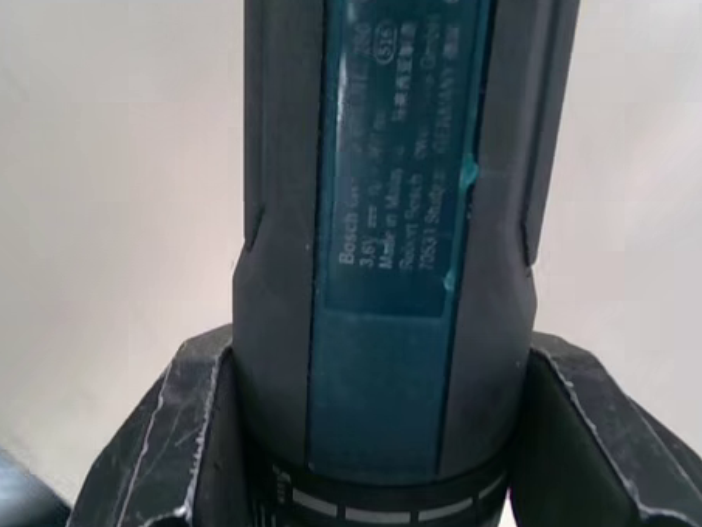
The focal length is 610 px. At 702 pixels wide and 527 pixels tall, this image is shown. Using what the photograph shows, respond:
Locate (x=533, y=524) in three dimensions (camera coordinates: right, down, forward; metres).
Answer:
(0.023, 0.033, 0.078)

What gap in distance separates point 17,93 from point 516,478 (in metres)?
0.138

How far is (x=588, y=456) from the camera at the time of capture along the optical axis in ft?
0.209

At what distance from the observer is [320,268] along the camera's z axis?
6.3 cm

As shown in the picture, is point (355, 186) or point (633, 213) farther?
point (633, 213)

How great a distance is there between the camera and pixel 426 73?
58 millimetres

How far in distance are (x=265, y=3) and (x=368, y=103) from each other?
1.5 centimetres

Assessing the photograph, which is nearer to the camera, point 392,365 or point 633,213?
point 392,365

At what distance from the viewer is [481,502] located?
7.6 centimetres

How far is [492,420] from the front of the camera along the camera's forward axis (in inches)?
2.83

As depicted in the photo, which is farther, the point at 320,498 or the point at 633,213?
the point at 633,213

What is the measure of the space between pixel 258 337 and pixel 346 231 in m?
0.017

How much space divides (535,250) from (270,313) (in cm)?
3.0

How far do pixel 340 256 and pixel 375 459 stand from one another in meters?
0.024

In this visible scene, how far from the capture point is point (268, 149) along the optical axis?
0.205 ft

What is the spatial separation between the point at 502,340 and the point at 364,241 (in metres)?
0.020

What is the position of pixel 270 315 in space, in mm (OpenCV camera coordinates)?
(-9, 6, 67)

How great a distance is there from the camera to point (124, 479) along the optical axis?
0.059 metres

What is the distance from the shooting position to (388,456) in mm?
69

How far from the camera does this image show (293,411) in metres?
0.070

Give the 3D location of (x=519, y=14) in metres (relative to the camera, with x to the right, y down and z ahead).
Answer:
(0.016, -0.024, 0.059)
